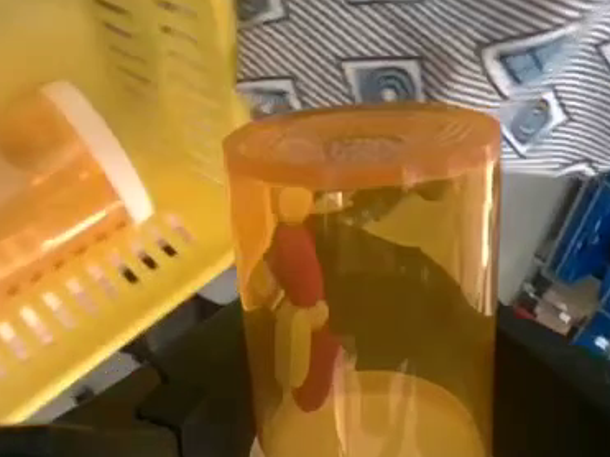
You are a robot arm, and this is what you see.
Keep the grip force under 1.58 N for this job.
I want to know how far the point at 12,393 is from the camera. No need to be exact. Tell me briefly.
I'd say 139 millimeters.

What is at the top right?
A striped, patterned cloth

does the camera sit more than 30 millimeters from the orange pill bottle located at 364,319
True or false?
True.

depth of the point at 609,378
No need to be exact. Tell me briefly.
The point at 609,378 sits about 68 millimeters away.

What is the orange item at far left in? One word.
Basket

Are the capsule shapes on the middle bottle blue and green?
No, red and yellow.

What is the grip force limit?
1.58 N

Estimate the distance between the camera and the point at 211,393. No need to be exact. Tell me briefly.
I'd estimate 67 millimeters.

